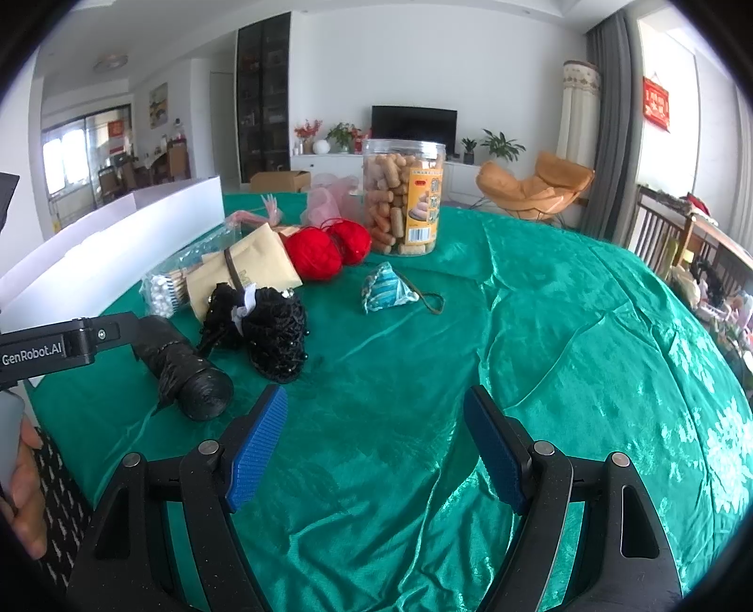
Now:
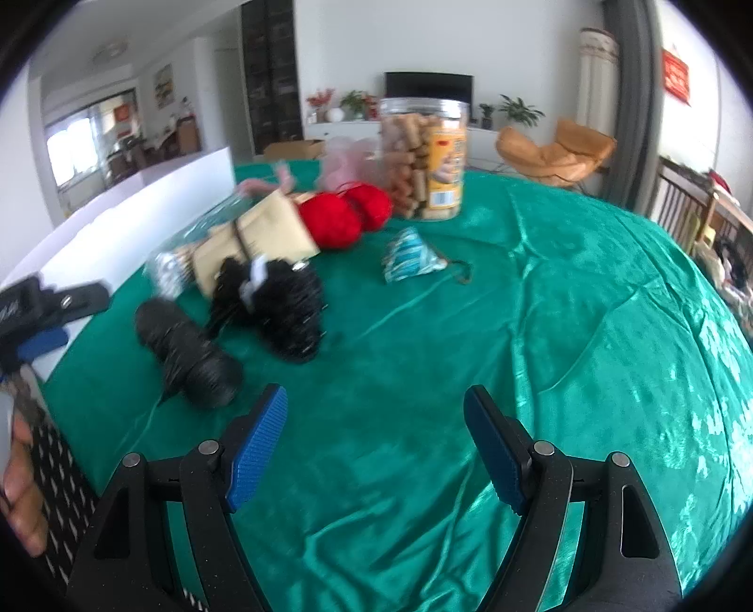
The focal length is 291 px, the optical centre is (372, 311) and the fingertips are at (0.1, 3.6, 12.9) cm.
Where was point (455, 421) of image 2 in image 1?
[426, 433]
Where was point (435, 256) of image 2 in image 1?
[409, 289]
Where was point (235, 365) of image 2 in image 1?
[226, 380]
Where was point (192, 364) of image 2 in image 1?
[187, 377]
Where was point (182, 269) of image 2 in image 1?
[175, 292]
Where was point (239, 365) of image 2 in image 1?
[230, 381]
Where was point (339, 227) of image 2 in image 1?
[322, 260]
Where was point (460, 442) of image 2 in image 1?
[430, 452]
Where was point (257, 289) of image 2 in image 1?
[246, 314]
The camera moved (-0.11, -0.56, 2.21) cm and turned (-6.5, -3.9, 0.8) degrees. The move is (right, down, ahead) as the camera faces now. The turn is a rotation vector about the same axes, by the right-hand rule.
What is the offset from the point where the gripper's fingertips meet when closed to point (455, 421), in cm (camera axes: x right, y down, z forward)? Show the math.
In image 1: (426, 433)
Lens distortion: too large to triangulate
Estimated depth ≈ 15.5 cm
Right of the camera ≈ 4.8 cm
Down from the camera ≈ 6.3 cm
From the fingertips = (right, down, depth) - fingertips = (4.8, 6.3, 15.5) - (0.1, 3.6, 12.9) = (4.7, 2.7, 2.6) cm
Between the fingers? no
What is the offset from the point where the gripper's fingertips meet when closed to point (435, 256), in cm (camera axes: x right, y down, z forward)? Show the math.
In image 1: (409, 289)
Lens distortion: small
Corrected for the turn = (409, 289) rotated by (6.5, 3.9, -0.8) degrees = (430, 254)
Shift in x = 430 - 435 = -5 px, too small to triangulate
Estimated depth ≈ 25.3 cm
Right of the camera ≈ 5.6 cm
Down from the camera ≈ -4.9 cm
From the fingertips = (right, down, depth) - fingertips = (5.6, -4.9, 25.3) - (0.1, 3.6, 12.9) = (5.5, -8.5, 12.4) cm
Between the fingers? no
